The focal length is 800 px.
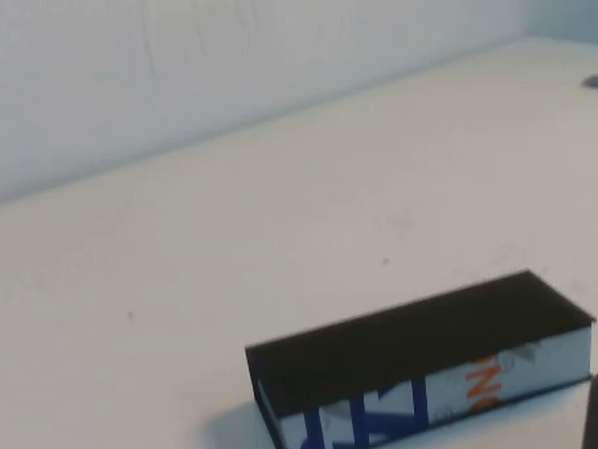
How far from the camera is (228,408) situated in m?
0.427

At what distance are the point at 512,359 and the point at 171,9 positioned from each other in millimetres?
514

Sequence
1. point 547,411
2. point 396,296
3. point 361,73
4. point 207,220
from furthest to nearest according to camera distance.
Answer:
point 361,73 → point 207,220 → point 396,296 → point 547,411

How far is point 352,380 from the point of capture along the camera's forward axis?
0.376 meters

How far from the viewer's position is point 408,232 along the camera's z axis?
564mm

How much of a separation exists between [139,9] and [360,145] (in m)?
0.235

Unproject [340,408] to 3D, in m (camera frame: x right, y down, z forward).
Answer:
(0.019, 0.085, 0.365)

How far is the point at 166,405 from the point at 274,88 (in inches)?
18.48

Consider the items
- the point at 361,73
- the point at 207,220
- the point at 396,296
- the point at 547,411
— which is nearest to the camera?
the point at 547,411

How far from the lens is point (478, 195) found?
59.8 cm

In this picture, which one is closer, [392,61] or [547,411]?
[547,411]

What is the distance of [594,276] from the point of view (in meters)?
0.472

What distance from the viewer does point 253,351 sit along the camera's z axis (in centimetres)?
41.0

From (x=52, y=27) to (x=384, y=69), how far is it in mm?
351

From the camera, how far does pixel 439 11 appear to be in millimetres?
893

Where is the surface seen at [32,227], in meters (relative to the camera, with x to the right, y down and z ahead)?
(-0.224, 0.003, 0.691)

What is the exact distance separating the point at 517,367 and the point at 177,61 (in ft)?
1.668

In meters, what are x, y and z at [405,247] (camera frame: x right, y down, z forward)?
(0.073, 0.015, 0.548)

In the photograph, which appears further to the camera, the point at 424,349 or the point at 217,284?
the point at 217,284

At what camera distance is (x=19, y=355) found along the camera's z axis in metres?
0.512

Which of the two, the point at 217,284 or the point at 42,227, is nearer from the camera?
the point at 217,284

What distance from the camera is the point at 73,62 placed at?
73.7 cm

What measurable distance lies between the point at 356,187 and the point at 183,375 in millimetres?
248
